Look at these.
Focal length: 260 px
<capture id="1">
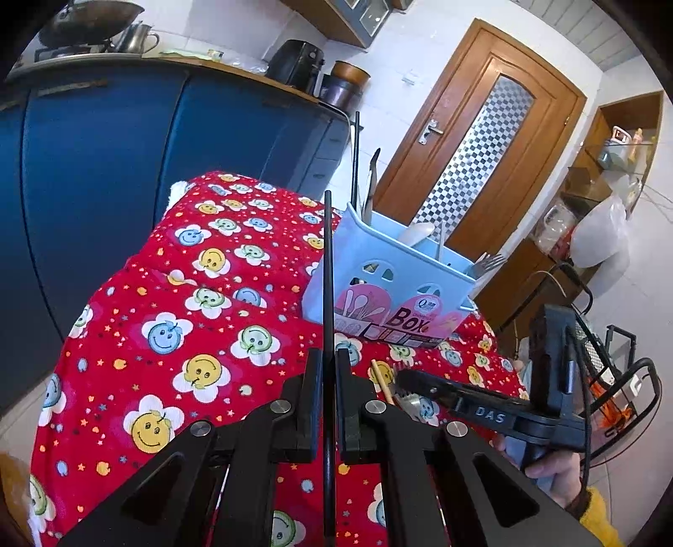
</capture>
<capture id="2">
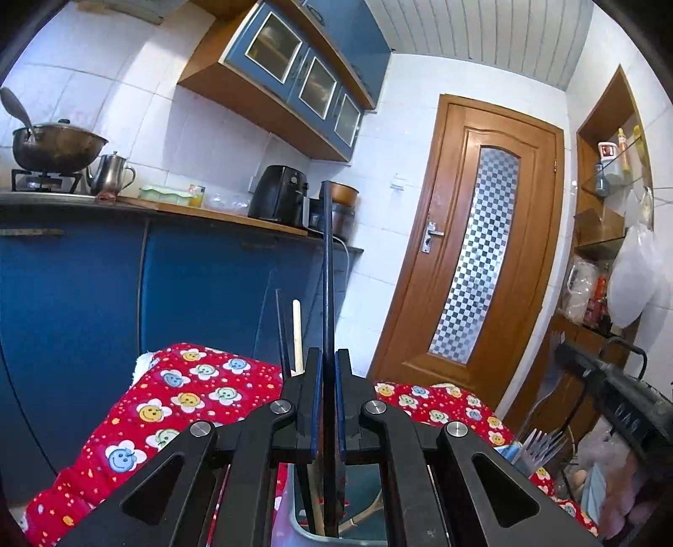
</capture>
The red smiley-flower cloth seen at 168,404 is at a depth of 231 mm.
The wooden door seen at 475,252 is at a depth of 1270 mm.
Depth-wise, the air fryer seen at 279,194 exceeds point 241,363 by 697 mm.
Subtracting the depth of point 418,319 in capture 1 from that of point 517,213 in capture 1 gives 970 mm.
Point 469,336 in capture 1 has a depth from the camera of 396 mm.
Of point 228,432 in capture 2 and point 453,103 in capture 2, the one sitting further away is point 453,103 in capture 2.
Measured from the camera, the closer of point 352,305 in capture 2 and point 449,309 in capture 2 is point 449,309 in capture 2.
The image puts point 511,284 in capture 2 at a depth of 1181 mm.
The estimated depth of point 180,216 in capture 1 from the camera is 269 mm.
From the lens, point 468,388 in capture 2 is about 1303 mm away.
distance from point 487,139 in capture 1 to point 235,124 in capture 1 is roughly 1356 mm
